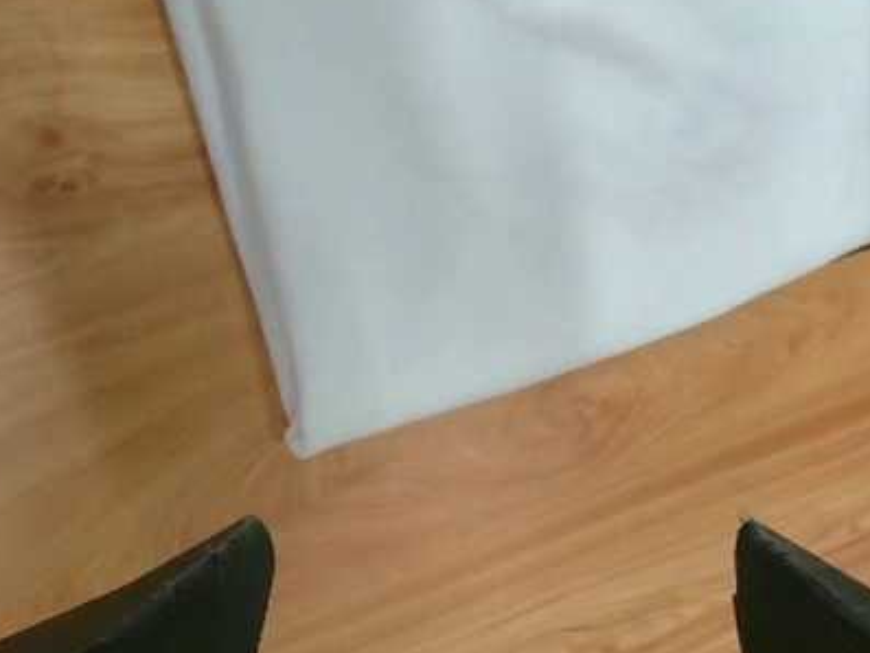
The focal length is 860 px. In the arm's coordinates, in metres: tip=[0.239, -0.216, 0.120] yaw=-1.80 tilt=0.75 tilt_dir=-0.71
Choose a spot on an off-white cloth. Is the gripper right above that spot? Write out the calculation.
Off-white cloth: pixel (522, 136)
Going straight down, the gripper lands at: (362, 438)
Gap right in the image: about 0.044 m
Gap up in the image: about 0.081 m
Image right, in the arm's axes = (cos(yaw), sin(yaw)) = (cos(-1.80), sin(-1.80)) = (-0.227, -0.974)
Image up, in the arm's axes = (-sin(yaw), cos(yaw)) = (0.974, -0.227)
Move = gap right * image right + gap up * image up = 0.044 * (-0.227, -0.974) + 0.081 * (0.974, -0.227) = (0.069, -0.061) m
Target = tip + move = (0.239, -0.216) + (0.069, -0.061) = (0.308, -0.277) m
Length of the move = sqrt(0.069^2 + (-0.061)^2) = 0.092 m
Lined up (within 0.02 m)? 0.092 >= 0.02, so no
